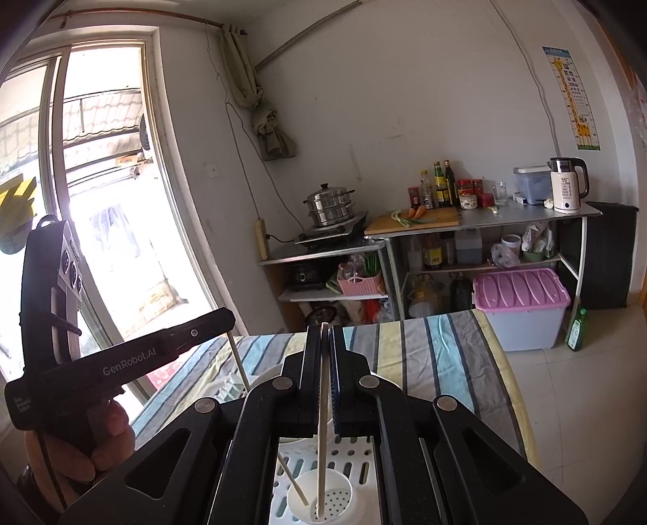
farther target (the surface at x=481, y=317, the surface at x=137, y=194) = surface at x=137, y=194
the surface at x=298, y=470 depth (from camera) (centimetres) = 25.1
farther target (the surface at x=141, y=150, the surface at x=252, y=90) = surface at x=141, y=150
measured depth of the surface at x=191, y=180 (centimetres) = 105.6
the surface at x=176, y=93 z distance from camera (centimetres) = 89.4
